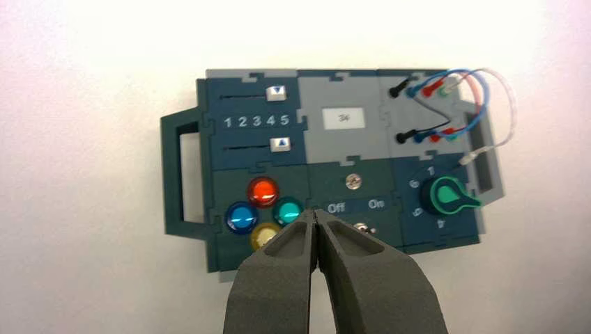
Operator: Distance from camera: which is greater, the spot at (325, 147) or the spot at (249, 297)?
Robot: I'd go with the spot at (325, 147).
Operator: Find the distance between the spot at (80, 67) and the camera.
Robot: It's 38.1 cm away.
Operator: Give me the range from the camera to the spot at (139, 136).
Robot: 38.2 cm or so.
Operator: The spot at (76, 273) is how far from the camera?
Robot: About 34.6 cm from the camera.
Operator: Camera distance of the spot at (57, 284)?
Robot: Looks like 34.0 cm.
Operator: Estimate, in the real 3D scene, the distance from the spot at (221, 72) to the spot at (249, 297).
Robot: 29.4 cm
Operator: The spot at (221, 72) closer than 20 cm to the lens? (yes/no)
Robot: no
